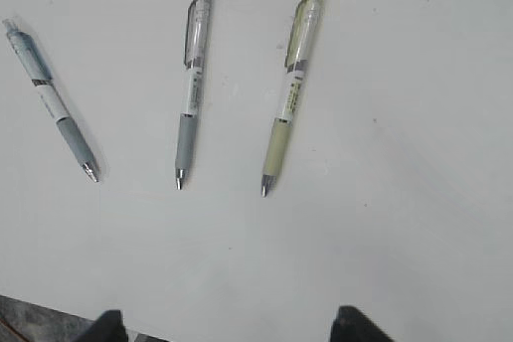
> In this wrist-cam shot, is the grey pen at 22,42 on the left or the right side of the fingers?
left
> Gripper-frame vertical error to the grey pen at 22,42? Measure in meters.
up by 0.040 meters
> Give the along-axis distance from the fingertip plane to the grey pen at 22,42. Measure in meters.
approx. 0.317 meters
